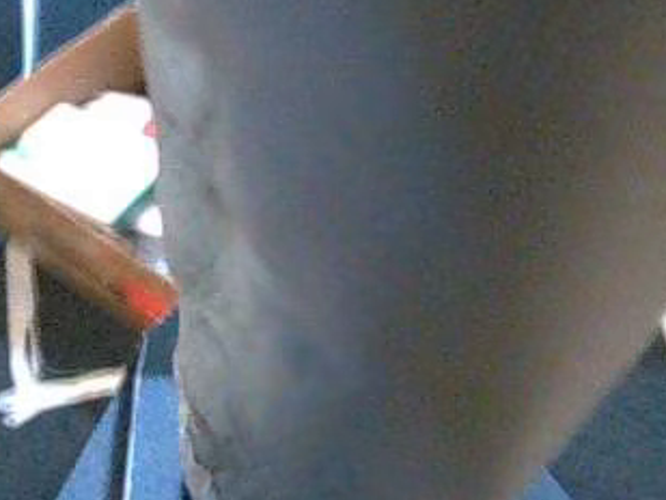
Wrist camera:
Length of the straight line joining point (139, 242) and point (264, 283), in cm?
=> 90.1 cm.
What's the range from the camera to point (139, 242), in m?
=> 0.935 m.
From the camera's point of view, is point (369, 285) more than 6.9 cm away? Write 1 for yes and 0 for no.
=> 0
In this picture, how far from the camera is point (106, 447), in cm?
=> 7.7 cm.
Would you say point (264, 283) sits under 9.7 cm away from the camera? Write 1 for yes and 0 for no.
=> 1
